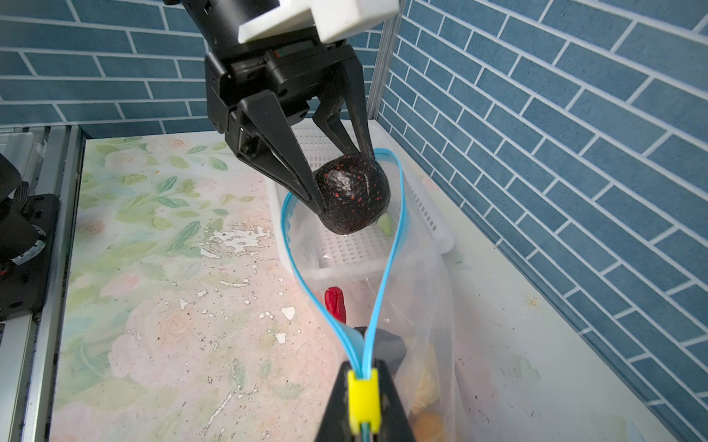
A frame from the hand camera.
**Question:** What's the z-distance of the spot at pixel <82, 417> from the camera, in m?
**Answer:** About 0.254 metres.

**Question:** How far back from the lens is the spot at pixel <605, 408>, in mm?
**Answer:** Approximately 382 millimetres.

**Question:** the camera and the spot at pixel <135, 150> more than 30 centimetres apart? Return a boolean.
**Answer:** true

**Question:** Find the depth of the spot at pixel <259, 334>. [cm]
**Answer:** Roughly 33.7 centimetres from the viewpoint.

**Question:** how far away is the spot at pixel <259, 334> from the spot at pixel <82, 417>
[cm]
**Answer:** It's about 17.6 centimetres.

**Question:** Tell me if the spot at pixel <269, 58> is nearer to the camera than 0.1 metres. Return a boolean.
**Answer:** false

